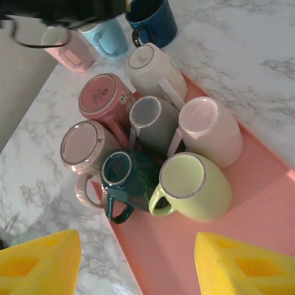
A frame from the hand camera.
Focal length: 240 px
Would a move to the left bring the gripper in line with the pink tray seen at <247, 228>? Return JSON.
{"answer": false}

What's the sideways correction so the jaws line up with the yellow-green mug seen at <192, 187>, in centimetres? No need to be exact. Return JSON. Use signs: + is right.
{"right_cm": 6}

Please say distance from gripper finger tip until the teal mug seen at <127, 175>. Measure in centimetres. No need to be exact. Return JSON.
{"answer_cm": 22}

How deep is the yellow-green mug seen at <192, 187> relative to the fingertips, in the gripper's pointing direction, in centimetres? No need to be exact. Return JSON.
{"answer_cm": 16}

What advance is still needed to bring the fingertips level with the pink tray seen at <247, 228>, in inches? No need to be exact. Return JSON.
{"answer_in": 7}

